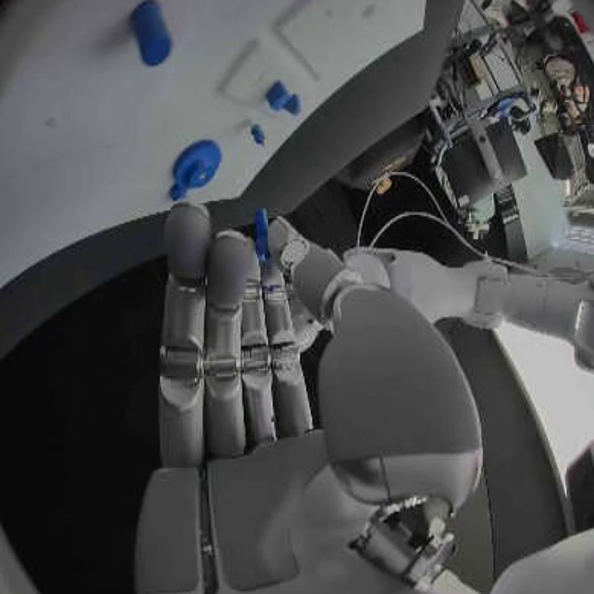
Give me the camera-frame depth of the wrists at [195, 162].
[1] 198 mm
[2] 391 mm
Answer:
[1]
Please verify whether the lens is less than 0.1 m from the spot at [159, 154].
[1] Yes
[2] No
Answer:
[2]
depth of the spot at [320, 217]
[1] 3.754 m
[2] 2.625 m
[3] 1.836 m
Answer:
[3]
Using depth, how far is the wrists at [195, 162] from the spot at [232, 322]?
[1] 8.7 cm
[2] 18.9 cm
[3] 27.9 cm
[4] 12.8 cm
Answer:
[2]
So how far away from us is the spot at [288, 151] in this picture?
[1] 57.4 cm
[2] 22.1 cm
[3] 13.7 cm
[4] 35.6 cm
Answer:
[4]
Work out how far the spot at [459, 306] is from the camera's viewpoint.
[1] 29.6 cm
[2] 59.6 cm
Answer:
[1]
